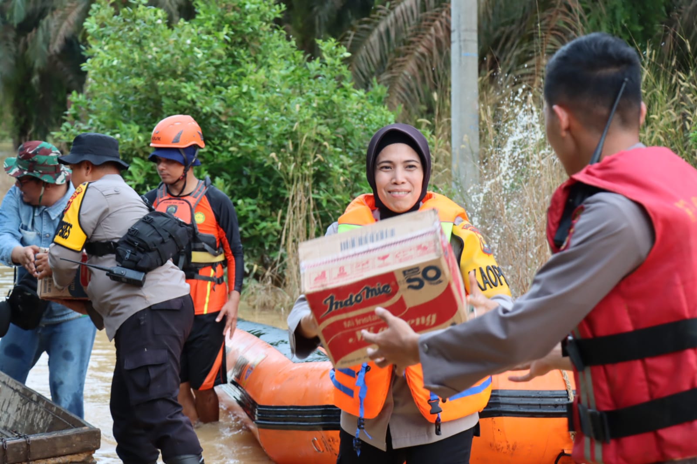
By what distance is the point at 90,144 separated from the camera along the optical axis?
14.0 feet

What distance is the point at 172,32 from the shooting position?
9.02m

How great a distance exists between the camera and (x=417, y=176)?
3.10 m

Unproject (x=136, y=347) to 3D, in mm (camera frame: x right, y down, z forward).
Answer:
(-1083, 592, 3980)

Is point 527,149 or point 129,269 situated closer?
point 129,269

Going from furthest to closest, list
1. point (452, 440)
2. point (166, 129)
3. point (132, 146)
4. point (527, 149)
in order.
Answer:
point (132, 146)
point (527, 149)
point (166, 129)
point (452, 440)

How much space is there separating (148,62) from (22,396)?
5.25 meters

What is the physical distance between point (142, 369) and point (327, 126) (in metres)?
5.46

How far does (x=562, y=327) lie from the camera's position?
176 centimetres

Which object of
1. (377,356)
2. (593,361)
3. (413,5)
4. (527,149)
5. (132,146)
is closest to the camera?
(593,361)

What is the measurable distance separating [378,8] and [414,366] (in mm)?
15379

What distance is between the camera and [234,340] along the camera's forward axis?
5980 mm

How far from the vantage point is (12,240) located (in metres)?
4.67

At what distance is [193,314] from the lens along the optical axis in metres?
4.33

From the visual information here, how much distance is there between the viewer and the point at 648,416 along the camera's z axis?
1.76 m

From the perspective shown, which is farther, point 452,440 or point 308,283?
point 452,440

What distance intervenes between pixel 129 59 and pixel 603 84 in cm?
783

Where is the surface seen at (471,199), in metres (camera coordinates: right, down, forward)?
(1.18, -0.31, 7.42)

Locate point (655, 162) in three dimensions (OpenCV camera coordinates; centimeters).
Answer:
(71, -16, 179)

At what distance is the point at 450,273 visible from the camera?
2.09 meters

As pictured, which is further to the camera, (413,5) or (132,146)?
(413,5)

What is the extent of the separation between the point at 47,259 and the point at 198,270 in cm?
128

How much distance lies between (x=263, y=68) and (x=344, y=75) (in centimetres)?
115
